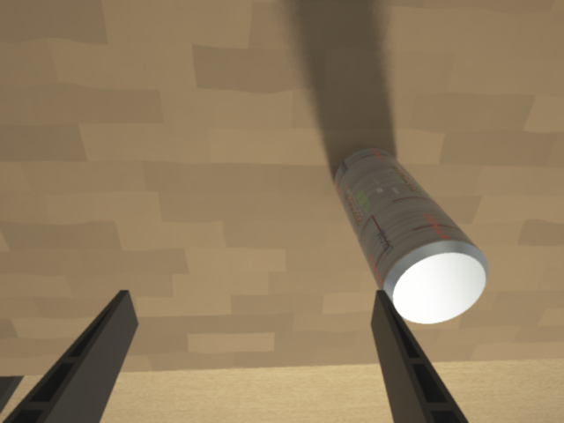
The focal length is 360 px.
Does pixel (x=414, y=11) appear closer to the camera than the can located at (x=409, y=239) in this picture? no
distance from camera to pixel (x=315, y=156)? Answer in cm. Depth: 27.9 cm.
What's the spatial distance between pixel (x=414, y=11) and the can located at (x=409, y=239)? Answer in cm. About 15.8 cm.
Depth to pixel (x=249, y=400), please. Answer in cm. I'd say 168.1 cm.
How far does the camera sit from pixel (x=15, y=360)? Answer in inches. 14.6 in, roughly.
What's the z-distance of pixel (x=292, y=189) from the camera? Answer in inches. It's roughly 11.5 in from the lens.
